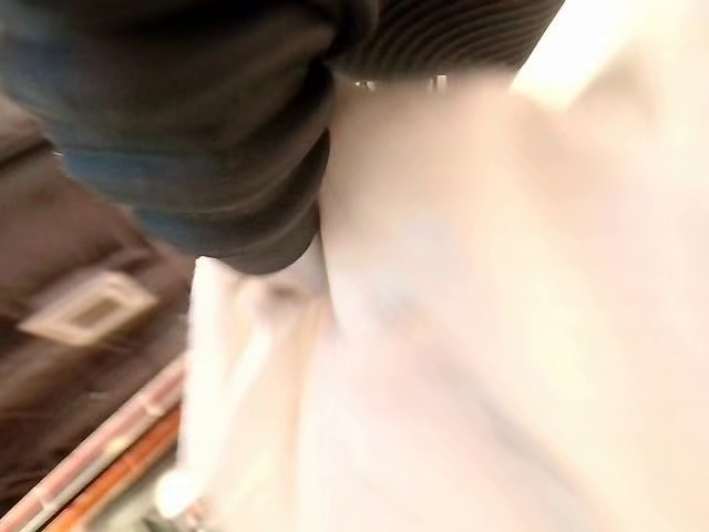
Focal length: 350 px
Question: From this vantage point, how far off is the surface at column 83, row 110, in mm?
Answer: About 46 millimetres

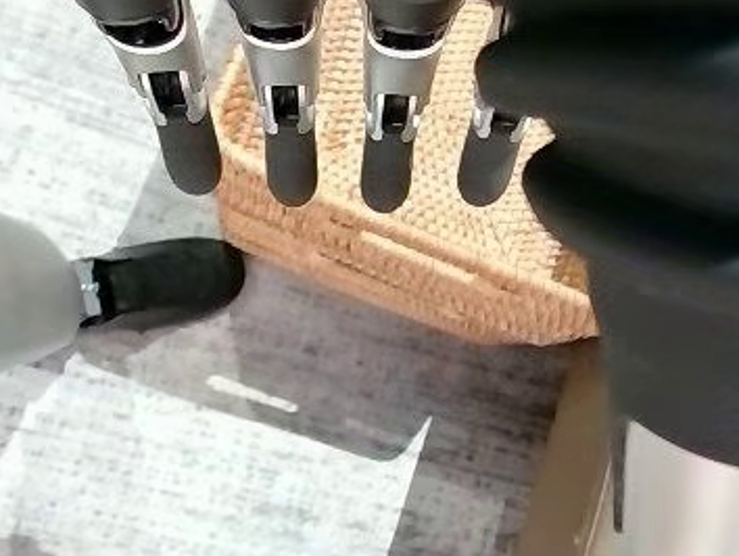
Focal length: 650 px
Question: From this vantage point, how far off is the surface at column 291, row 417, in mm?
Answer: About 535 millimetres

